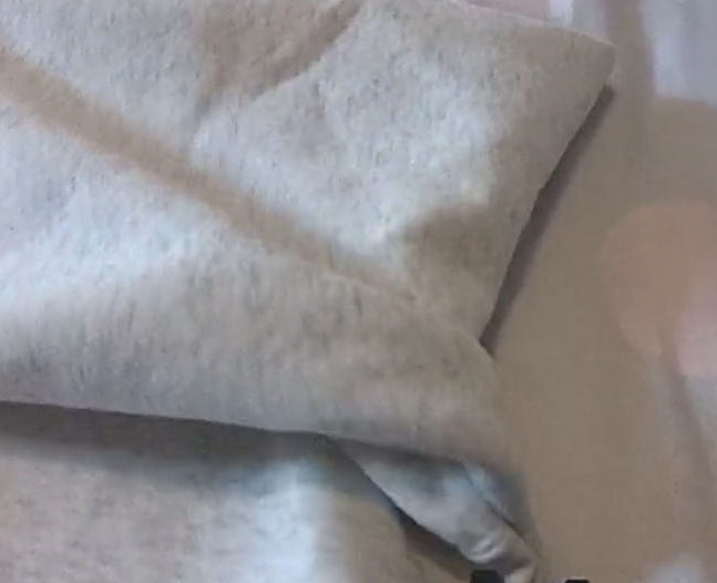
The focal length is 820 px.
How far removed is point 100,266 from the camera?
0.614 feet

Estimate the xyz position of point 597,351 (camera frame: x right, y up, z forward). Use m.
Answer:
(0.061, -0.015, 0.203)

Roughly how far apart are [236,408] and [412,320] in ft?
0.133

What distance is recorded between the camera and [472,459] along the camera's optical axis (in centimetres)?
16.0

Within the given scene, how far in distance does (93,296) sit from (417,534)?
0.287 feet

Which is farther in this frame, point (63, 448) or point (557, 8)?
point (557, 8)

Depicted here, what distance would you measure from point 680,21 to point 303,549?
0.274 meters

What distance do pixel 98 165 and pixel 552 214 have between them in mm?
130

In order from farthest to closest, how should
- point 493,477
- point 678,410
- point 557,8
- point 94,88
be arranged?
point 557,8, point 94,88, point 678,410, point 493,477

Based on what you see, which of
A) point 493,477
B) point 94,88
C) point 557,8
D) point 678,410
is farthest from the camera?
point 557,8

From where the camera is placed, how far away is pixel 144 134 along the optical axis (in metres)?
0.235

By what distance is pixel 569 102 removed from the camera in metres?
0.244

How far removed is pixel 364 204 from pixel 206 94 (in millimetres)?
69

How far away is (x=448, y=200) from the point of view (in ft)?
0.701

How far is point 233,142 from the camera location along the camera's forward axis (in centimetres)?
23.4

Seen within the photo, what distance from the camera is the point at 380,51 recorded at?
0.816ft

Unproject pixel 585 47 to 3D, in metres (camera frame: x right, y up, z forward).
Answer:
(0.071, 0.082, 0.257)

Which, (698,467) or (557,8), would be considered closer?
(698,467)

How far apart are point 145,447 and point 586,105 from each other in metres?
0.168

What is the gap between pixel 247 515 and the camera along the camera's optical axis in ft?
0.561

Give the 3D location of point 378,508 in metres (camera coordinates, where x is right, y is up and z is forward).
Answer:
(0.004, -0.045, 0.169)

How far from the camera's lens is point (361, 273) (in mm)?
195
